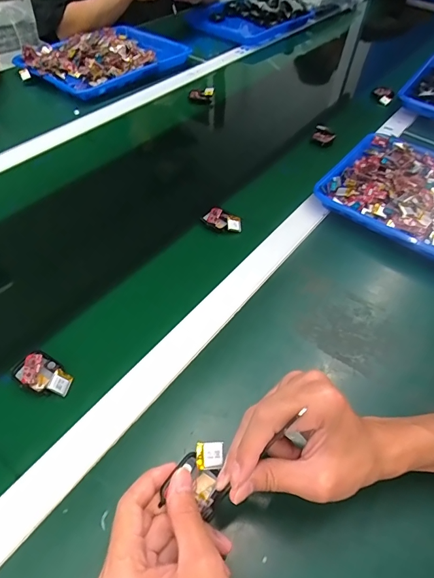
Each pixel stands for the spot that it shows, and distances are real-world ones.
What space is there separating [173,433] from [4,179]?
1086 millimetres

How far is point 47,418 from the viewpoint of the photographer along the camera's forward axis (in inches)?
14.41

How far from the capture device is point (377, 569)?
1.000ft

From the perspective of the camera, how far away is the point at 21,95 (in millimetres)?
776

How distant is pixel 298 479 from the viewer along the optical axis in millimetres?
267

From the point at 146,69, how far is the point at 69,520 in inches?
32.32

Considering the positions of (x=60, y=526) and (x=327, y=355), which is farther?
(x=327, y=355)

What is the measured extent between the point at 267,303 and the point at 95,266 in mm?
1083

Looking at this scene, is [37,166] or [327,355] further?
[37,166]

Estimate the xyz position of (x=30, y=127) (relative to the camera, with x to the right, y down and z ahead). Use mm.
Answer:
(-356, -308, 737)

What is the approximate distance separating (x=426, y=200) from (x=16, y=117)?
75.0cm

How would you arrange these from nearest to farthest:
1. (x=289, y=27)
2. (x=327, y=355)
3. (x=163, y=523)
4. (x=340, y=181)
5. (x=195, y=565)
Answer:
1. (x=195, y=565)
2. (x=163, y=523)
3. (x=327, y=355)
4. (x=340, y=181)
5. (x=289, y=27)

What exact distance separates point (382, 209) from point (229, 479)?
437mm

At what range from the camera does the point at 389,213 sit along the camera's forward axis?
545mm

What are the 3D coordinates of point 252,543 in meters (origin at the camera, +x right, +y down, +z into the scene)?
(0.029, 0.204, 0.310)

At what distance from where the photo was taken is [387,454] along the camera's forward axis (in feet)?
0.963

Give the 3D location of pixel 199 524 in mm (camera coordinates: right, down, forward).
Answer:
(-12, 160, 263)

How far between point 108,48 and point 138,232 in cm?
67.0

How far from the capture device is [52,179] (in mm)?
1217

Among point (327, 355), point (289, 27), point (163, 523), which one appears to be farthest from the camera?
point (289, 27)

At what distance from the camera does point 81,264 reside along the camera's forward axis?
1.397 meters

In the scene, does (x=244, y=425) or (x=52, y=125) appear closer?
(x=244, y=425)

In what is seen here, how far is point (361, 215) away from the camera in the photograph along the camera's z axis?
1.782 ft
